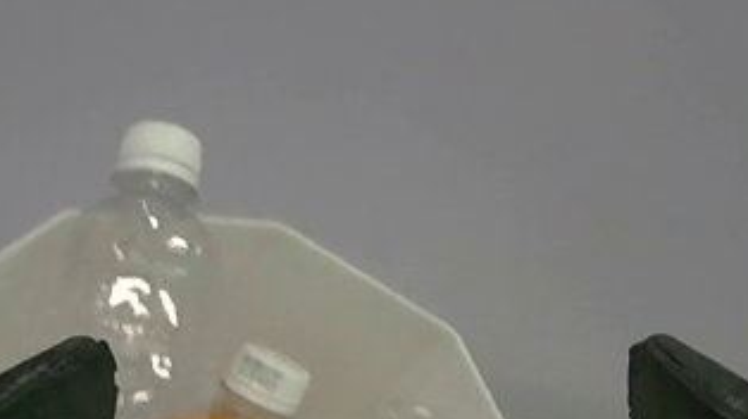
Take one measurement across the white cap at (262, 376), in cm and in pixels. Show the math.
Physical size: about 3.0 cm
Endpoints: (234, 363), (303, 397)
Apparent size = sqrt((303 - 234)^2 + (397 - 363)^2) = 77 px
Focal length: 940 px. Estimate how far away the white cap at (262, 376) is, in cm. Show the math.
Distance from the camera = focal length * physical size / apparent size = 940 * 3.0 / 77 = 36.6 cm
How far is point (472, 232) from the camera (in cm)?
64.3
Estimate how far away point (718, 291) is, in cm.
70.0
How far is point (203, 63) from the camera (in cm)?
54.4
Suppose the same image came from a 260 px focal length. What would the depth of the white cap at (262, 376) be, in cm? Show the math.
Distance from the camera = focal length * physical size / apparent size = 260 * 3.0 / 77 = 10.1 cm
